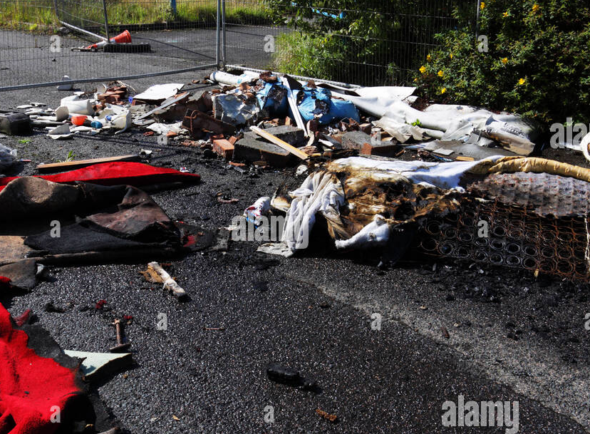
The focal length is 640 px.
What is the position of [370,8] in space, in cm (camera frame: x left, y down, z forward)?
(-112, -310, 989)

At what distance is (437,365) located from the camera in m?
3.69

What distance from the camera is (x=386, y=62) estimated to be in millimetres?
9919

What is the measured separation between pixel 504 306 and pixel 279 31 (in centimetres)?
1133

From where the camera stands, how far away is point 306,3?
10762 mm

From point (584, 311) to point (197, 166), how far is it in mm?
4422

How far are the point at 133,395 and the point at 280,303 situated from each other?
134 centimetres

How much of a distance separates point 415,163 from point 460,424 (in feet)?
9.90

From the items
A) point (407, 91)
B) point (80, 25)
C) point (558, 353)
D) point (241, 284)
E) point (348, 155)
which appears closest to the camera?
point (558, 353)

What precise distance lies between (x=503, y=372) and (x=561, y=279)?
1358mm

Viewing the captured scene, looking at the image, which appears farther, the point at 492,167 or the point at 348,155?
the point at 348,155

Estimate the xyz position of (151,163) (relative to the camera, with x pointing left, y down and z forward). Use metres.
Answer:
(1.64, -0.60, 7.30)

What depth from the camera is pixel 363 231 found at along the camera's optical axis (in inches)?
197

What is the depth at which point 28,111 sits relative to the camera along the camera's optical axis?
29.9 ft

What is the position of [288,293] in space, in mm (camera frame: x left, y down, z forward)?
(44, 546, 4509)

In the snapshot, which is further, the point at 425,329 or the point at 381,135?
the point at 381,135

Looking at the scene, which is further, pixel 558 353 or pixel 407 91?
pixel 407 91

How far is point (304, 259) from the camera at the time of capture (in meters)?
5.09

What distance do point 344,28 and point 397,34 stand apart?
101 cm

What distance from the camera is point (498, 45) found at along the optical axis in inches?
331

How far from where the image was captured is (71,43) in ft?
45.7

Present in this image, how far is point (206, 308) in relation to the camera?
14.0ft

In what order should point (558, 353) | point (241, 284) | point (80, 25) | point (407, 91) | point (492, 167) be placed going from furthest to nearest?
point (80, 25), point (407, 91), point (492, 167), point (241, 284), point (558, 353)
